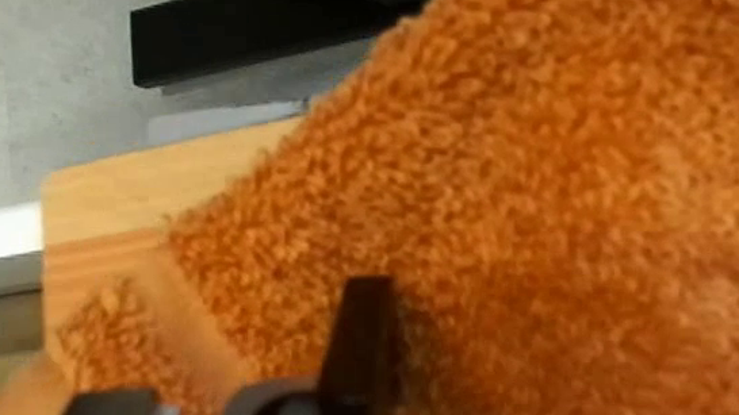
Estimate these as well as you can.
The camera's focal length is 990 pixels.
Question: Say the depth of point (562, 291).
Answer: Roughly 139mm from the viewpoint.

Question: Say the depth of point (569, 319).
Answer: Roughly 139mm from the viewpoint.

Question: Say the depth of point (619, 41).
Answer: Roughly 138mm from the viewpoint.

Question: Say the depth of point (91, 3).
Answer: Roughly 989mm from the viewpoint.

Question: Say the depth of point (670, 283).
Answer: Roughly 134mm from the viewpoint.

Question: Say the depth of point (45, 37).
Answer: Roughly 1013mm from the viewpoint.

